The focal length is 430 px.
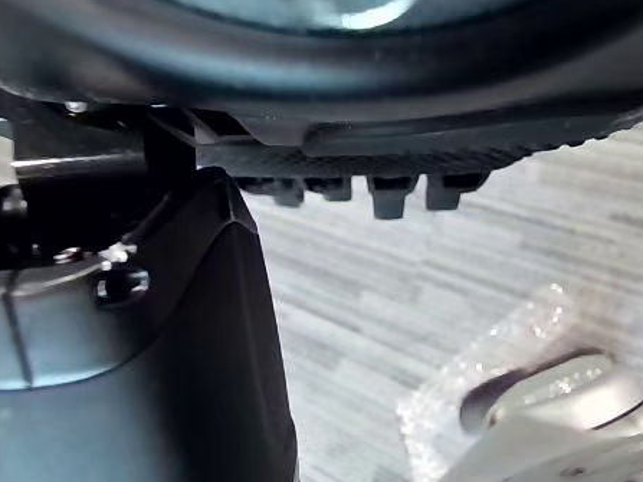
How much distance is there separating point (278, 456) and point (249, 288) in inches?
1.32

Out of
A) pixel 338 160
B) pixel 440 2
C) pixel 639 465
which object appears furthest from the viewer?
pixel 639 465

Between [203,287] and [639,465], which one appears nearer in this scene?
[203,287]

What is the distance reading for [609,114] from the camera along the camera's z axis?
64 millimetres

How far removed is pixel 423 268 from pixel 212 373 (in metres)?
0.590

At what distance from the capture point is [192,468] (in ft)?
0.201

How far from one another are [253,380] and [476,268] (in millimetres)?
578

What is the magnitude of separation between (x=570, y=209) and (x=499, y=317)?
0.169m

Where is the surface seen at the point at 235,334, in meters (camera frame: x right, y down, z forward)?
(-0.014, 0.015, 0.070)

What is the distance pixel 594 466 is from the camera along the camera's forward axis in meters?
0.153

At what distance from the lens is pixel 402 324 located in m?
0.631

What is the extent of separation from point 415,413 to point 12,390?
61.8cm

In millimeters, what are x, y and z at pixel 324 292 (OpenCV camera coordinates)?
(4, 81, 676)

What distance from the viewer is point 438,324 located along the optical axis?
0.614m

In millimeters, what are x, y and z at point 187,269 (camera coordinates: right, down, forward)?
(-19, 4, 60)

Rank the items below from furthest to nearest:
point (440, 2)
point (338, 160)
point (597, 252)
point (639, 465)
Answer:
point (597, 252)
point (639, 465)
point (338, 160)
point (440, 2)

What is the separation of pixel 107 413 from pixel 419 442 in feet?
2.038

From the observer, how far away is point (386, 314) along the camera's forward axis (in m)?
0.641

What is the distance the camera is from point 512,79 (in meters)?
0.055

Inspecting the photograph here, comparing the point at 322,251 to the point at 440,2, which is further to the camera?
the point at 322,251

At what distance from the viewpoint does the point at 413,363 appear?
0.618 meters

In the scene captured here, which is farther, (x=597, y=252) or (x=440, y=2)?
(x=597, y=252)

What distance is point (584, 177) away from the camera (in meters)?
0.577
